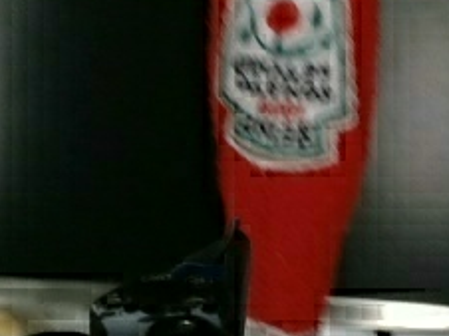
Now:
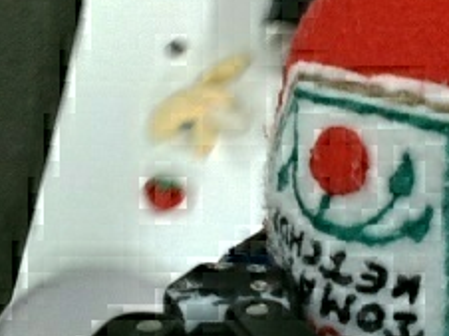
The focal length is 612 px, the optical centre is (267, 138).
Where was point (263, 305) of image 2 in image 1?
on the gripper
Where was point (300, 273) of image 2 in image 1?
moved
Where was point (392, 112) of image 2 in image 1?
moved
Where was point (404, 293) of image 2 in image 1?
moved
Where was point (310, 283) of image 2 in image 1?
moved
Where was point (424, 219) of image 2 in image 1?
moved
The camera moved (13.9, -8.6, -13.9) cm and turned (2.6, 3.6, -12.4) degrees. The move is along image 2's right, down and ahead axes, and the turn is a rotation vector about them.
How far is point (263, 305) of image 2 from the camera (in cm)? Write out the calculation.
Same point in image 1: it moves with the camera, so can't triangulate
Depth: about 11.0 cm
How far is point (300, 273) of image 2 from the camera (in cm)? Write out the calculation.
Same point in image 1: it moved, so can't triangulate
Depth: about 12.3 cm
